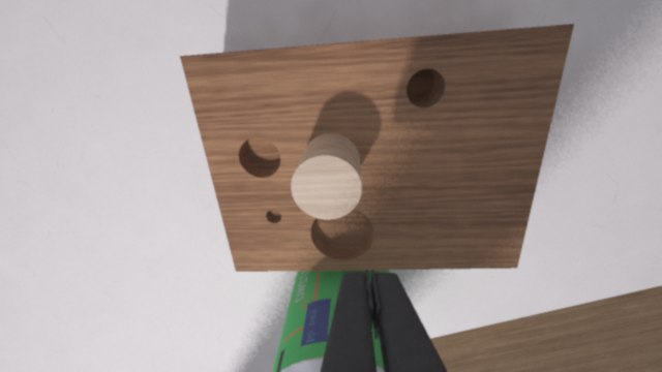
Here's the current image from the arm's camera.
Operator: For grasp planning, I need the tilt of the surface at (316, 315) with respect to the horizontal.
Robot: approximately 90 degrees
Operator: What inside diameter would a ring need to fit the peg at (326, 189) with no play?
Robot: approximately 2.9 cm
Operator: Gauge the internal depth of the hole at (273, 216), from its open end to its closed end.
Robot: approximately 0.5 cm
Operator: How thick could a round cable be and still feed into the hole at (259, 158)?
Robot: approximately 2.2 cm
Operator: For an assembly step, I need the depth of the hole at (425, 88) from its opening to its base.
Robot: approximately 2.0 cm
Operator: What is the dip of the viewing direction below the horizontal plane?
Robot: approximately 65 degrees
